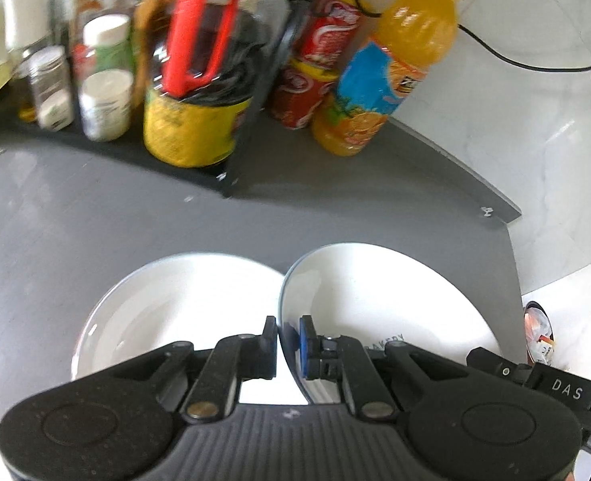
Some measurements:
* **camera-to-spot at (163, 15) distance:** 0.19 m.
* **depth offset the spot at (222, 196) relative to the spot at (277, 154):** -0.06 m.
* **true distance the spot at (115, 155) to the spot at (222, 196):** 0.13 m.
